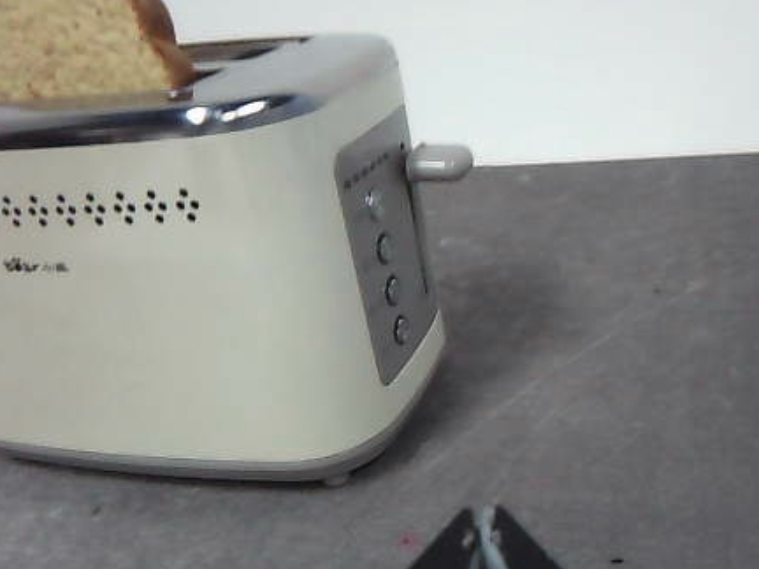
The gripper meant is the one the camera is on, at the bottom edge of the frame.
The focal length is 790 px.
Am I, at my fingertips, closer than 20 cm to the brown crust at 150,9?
no
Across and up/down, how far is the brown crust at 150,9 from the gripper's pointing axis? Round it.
left by 14 cm, then up by 9 cm
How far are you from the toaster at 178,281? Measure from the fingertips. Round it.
24 cm
